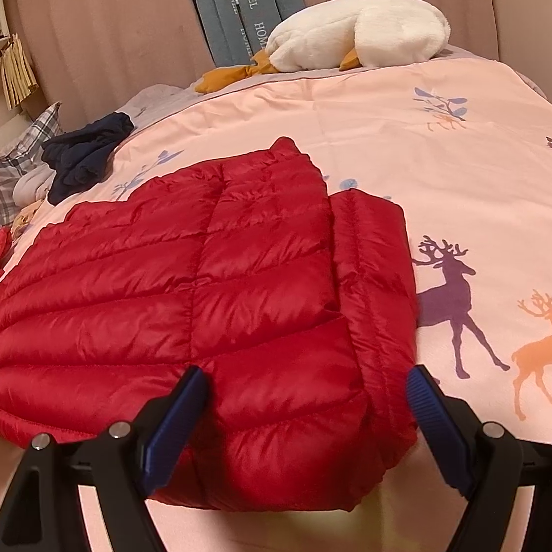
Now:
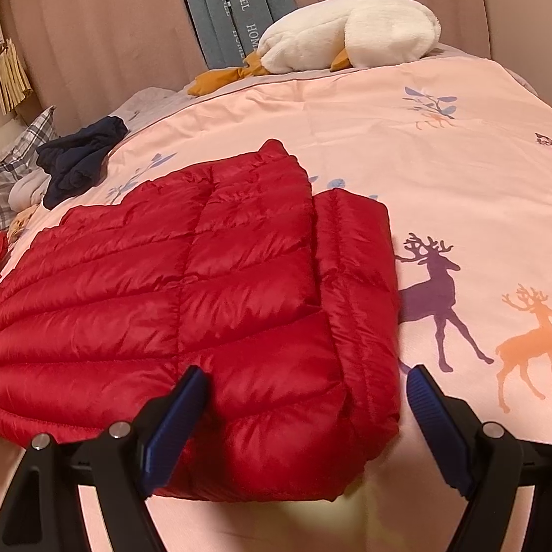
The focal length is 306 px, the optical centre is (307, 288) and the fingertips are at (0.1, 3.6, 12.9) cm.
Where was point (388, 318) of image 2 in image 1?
[408, 324]
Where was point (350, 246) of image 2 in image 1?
[369, 249]
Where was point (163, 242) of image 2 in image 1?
[174, 241]
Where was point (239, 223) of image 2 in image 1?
[253, 223]
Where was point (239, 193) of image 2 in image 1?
[253, 192]
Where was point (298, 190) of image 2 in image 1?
[314, 189]
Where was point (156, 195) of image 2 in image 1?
[165, 193]
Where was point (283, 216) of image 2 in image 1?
[300, 216]
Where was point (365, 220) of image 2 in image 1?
[384, 222]
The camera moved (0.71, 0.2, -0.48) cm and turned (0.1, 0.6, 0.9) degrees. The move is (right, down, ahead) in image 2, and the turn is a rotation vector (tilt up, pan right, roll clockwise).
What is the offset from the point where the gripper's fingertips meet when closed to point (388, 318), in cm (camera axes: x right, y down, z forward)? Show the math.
Match in image 1: (408, 324)
Lens distortion: too large to triangulate
Depth by eye ≈ 14.6 cm
Right of the camera = (x - centre x) × depth / focal length = (388 - 307) × 14.6 / 306 = 3.9 cm
Down from the camera = (y - centre y) × depth / focal length = (318 - 288) × 14.6 / 306 = 1.4 cm
From the fingertips = (right, down, depth) - fingertips = (3.9, 1.4, 14.6) - (0.1, 3.6, 12.9) = (3.8, -2.2, 1.7) cm
Is that point where the fingertips would close? no
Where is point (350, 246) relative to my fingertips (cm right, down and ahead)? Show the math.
Match in image 1: (369, 249)
Lens distortion: small
Without the rotation = (369, 249) rotated by (-0.1, -0.6, -0.9) degrees = (365, 249)
Shift in x = 365 - 350 = 15 px
Pixels from centre = 365 - 307 = 58 px
Depth = (focal length × move right - pixels from centre × move ahead) / shift = (306 × 0.71 - 58 × (-0.48)) / 15 = (217.26 - (-27.84)) / 15 = 245.1 / 15 = 16.3 cm
Right of the camera = (x - centre x) × depth / focal length = (350 - 307) × 16.3 / 306 = 2.3 cm
Down from the camera = (y - centre y) × depth / focal length = (246 - 288) × 16.3 / 306 = -2.2 cm
From the fingertips = (right, down, depth) - fingertips = (2.3, -2.2, 16.3) - (0.1, 3.6, 12.9) = (2.2, -5.8, 3.4) cm
Is that point where the fingertips would close? no
